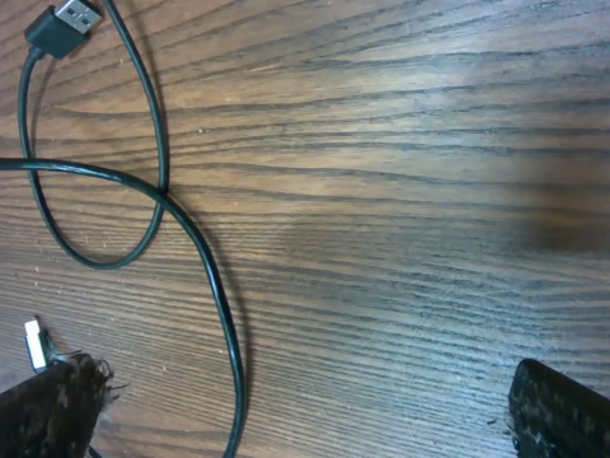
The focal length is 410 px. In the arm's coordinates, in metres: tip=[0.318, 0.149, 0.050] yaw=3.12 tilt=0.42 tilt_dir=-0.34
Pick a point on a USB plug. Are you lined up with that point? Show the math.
USB plug: pixel (62, 28)
Going straight down, the gripper lands at: (378, 280)
Gap right in the image ~ -0.135 m
Gap up in the image ~ 0.089 m
Image right, in the arm's axes = (cos(yaw), sin(yaw)) = (cos(3.12), sin(3.12)) = (-1.000, 0.022)
Image up, in the arm's axes = (-sin(yaw), cos(yaw)) = (-0.022, -1.000)
Move = gap right * image right + gap up * image up = -0.135 * (-1.000, 0.022) + 0.089 * (-0.022, -1.000) = (0.133, -0.092) m
New position = tip + move = (0.318, 0.149) + (0.133, -0.092) = (0.451, 0.057) m
Distance to move = sqrt(0.133**2 + (-0.092)**2) = 0.162 m
Lined up (within 0.02 m)? 0.162 >= 0.02, so no
